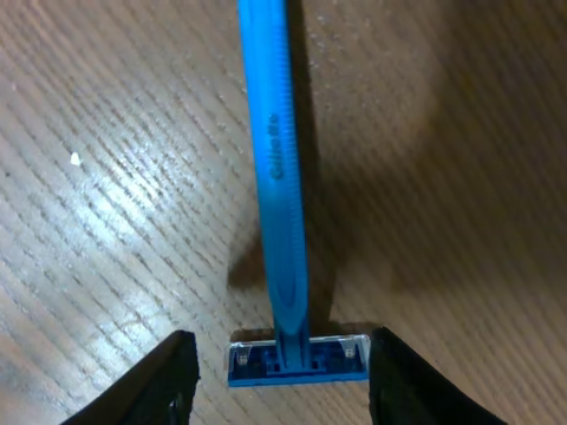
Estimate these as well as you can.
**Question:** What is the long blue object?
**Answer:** A disposable razor

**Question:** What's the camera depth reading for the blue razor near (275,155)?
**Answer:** 88 mm

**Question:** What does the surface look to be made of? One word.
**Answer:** Wood

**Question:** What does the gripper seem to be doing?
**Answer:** It seems to be grasping a blue razor by its head.

